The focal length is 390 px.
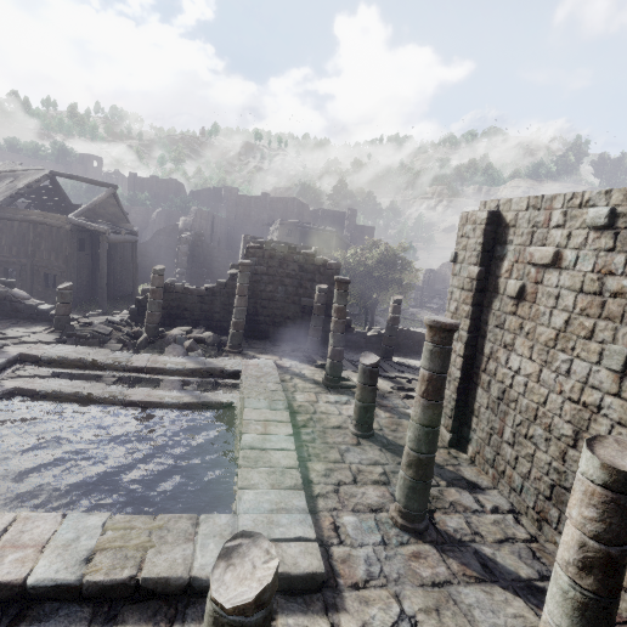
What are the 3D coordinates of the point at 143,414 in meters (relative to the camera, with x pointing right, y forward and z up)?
(-4.67, 10.92, -2.76)

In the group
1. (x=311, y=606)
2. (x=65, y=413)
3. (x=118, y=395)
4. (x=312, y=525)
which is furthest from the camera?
(x=118, y=395)

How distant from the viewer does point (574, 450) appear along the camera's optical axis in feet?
24.7

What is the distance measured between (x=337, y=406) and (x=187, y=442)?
4.79 meters

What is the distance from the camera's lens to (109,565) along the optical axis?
17.6ft

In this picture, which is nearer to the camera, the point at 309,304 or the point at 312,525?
the point at 312,525

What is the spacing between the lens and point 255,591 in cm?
318

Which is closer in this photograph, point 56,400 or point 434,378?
point 434,378

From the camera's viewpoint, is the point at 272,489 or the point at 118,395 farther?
the point at 118,395

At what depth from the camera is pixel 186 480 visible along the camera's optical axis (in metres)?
8.38

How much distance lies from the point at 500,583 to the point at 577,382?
3793 millimetres

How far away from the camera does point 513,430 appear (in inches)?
356

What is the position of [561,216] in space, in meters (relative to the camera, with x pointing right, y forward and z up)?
(5.28, 8.14, 2.07)

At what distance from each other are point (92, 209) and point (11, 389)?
61.8 ft

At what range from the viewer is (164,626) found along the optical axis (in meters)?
5.07

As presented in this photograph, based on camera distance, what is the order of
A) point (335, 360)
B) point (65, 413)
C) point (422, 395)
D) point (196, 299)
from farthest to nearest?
1. point (196, 299)
2. point (335, 360)
3. point (65, 413)
4. point (422, 395)

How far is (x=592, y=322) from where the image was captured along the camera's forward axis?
24.0 feet

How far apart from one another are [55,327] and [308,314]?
431 inches

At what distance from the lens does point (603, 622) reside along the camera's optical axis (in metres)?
3.88

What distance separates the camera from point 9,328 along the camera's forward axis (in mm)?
16140

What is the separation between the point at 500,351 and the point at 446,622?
585 cm

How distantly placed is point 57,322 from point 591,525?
17.3 m

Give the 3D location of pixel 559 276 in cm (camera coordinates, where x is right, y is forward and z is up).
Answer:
(515, 810, 79)
